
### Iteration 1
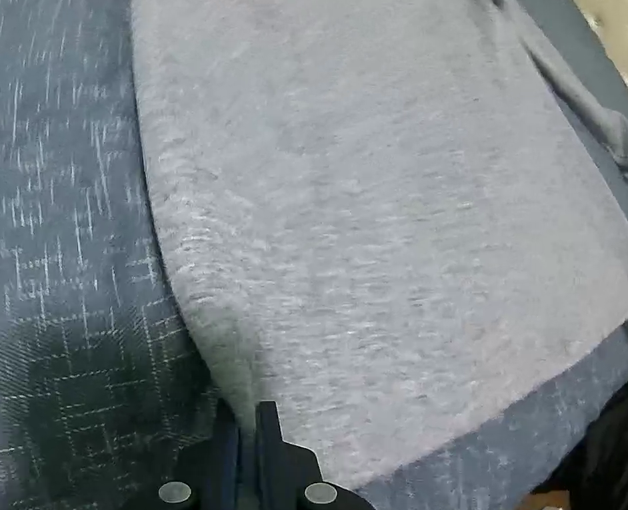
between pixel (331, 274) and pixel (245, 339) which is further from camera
It's pixel (331, 274).

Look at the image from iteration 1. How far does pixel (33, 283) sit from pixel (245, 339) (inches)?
That's roughly 3.0 inches.


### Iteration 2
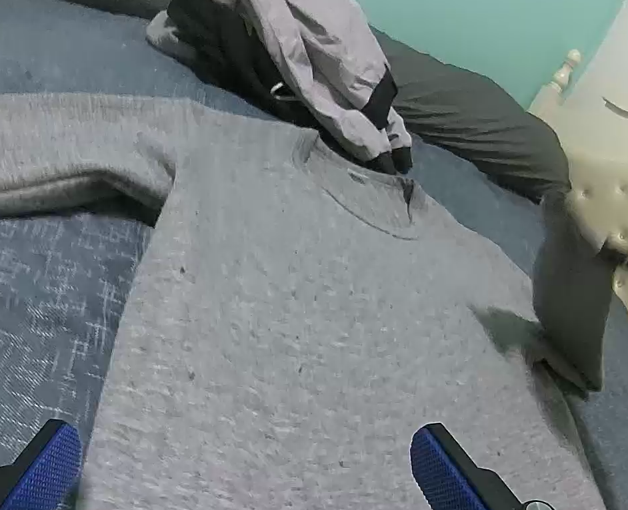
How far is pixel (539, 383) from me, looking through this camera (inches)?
I'd estimate 15.1 inches.

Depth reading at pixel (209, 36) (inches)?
That's 20.7 inches.

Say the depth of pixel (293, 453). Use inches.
About 7.3 inches.

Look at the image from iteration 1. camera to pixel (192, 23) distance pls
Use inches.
6.7 inches, roughly.


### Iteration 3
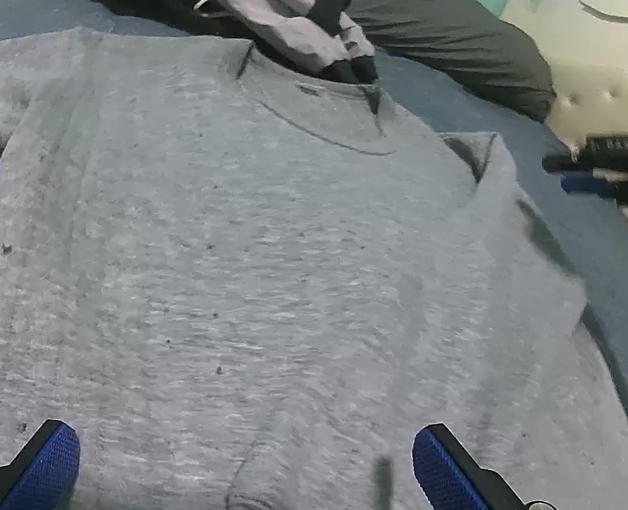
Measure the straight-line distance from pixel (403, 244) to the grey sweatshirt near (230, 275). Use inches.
Close to 5.1 inches.

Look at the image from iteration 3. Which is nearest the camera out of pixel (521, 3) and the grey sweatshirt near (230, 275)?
The grey sweatshirt near (230, 275) is closer to the camera.

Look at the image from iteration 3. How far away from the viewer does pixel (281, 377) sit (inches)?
6.1 inches, roughly.

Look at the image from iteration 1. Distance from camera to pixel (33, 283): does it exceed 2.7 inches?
yes

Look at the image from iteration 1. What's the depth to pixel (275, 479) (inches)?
That's 3.2 inches.

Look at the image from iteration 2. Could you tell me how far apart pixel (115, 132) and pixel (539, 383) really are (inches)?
Straight line: 19.0 inches.

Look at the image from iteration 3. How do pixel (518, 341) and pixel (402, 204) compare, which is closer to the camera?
It looks like pixel (518, 341) is nearer.

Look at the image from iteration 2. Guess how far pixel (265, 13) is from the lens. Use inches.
Pixel (265, 13) sits about 20.1 inches away.

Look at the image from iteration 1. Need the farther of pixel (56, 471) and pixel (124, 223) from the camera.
I think pixel (124, 223).

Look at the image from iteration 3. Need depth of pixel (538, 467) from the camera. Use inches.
Somewhere near 7.5 inches.

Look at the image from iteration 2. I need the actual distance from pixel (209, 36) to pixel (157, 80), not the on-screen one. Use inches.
My estimate is 4.9 inches.

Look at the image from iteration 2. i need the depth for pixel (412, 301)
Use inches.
The depth is 14.0 inches.

